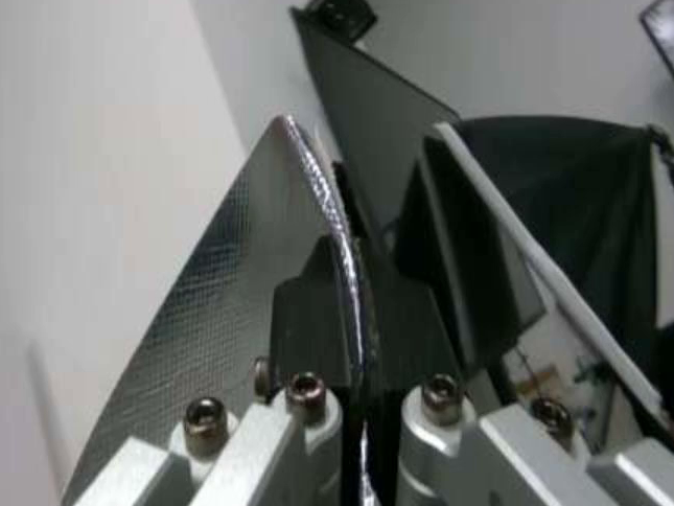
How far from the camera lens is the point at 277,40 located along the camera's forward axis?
135.3 centimetres

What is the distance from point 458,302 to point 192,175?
0.594 m

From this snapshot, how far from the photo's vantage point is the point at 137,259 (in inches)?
47.07

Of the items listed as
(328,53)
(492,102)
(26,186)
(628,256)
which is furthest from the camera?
(492,102)

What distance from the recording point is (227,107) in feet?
3.440

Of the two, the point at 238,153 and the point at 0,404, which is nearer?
the point at 238,153

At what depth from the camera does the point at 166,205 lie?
1.140m

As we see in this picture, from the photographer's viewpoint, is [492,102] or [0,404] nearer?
[0,404]

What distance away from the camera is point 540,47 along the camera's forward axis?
2619mm

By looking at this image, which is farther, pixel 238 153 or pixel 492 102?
pixel 492 102

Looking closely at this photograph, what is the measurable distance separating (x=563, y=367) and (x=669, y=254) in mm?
600

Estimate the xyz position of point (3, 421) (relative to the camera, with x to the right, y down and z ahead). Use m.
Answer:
(-0.890, 0.338, 1.280)

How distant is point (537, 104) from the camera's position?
2.640 metres

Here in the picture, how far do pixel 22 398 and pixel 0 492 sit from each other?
7.89 inches

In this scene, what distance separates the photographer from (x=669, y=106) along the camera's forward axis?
2.356m

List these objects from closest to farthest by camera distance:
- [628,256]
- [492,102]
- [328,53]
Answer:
1. [328,53]
2. [628,256]
3. [492,102]

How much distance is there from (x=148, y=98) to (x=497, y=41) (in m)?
2.097

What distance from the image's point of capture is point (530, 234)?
3.972 ft

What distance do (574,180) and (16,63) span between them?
1575mm

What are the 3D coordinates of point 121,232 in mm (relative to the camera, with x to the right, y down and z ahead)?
(-538, -37, 1221)

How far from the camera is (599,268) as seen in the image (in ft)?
3.950

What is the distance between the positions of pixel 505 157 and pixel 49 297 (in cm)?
126.2

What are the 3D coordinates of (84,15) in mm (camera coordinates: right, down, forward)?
(-670, -471, 1281)
